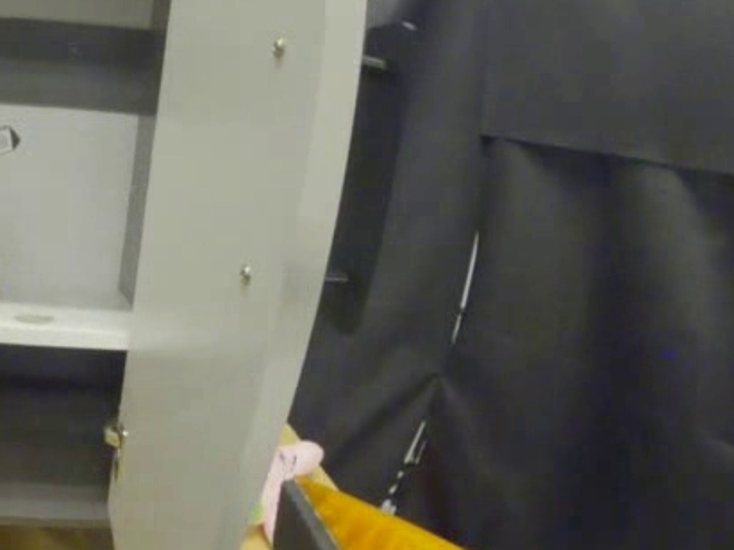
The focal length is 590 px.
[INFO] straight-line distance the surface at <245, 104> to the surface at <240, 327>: 11.0 centimetres
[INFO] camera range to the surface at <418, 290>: 122.3 centimetres
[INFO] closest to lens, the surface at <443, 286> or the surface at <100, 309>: The surface at <100, 309>
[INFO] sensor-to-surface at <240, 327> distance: 23.4 centimetres
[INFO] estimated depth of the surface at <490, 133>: 114.7 centimetres
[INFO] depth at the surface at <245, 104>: 23.9 centimetres
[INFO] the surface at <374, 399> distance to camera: 128.4 centimetres
